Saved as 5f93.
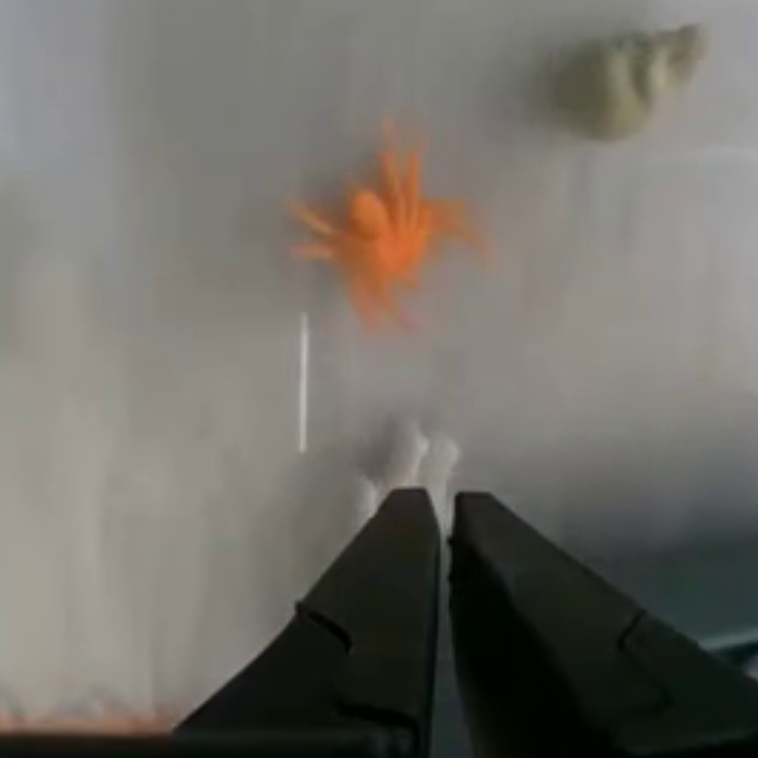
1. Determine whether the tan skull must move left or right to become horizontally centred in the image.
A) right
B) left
B)
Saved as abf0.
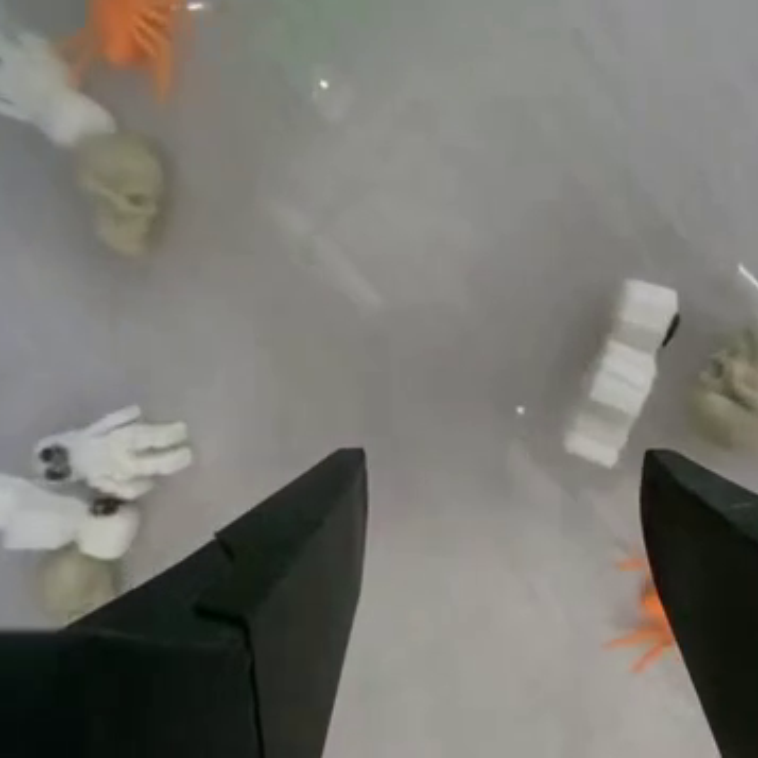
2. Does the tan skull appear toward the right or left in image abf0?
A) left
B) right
B)
